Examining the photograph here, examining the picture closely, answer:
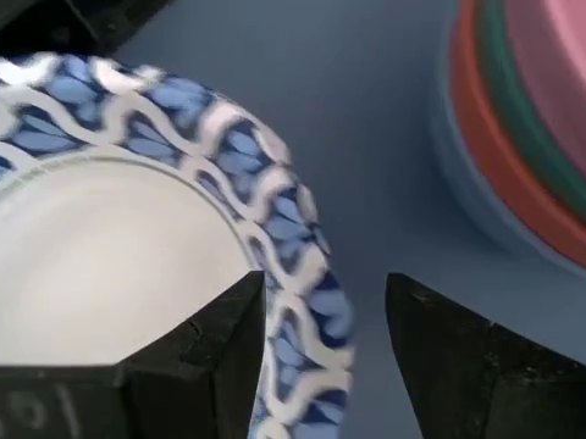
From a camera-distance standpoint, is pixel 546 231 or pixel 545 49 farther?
pixel 546 231

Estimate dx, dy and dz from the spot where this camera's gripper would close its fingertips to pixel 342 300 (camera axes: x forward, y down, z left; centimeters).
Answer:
(0.7, 0.5, -0.6)

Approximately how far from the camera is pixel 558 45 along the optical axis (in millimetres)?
87

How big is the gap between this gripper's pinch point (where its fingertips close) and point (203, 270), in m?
0.07

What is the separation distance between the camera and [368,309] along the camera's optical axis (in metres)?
0.19

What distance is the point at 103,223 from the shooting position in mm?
162

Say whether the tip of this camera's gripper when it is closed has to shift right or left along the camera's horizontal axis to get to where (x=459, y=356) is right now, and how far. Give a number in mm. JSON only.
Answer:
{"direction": "right", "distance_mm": 20}

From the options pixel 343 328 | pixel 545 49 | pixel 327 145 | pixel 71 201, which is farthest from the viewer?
pixel 327 145

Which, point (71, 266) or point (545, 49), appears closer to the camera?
point (545, 49)

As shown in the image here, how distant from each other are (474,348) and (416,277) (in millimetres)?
132

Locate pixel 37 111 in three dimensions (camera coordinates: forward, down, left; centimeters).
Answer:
(13.1, -3.7, 8.7)

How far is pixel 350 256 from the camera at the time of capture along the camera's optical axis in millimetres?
192

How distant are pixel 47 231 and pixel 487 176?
0.17 m

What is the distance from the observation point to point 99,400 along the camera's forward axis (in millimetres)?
34

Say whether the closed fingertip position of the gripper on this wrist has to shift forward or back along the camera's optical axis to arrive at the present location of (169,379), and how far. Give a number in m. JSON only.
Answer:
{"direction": "back", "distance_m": 0.064}

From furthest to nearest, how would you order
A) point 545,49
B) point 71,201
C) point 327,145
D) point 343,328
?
point 327,145
point 71,201
point 343,328
point 545,49

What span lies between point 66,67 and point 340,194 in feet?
0.41

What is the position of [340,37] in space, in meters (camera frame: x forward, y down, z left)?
(0.212, -0.098, -0.025)

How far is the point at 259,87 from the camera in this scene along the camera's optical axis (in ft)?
0.67

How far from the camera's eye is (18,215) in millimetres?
152

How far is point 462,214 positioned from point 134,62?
184 millimetres

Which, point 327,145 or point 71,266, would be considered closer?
point 71,266

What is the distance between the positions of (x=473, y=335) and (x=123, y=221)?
140 mm

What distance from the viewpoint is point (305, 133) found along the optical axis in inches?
7.92

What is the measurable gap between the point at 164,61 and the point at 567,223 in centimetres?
18.9

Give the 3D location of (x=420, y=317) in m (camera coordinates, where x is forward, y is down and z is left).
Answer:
(0.082, 0.020, -0.026)

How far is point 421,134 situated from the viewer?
0.20 m
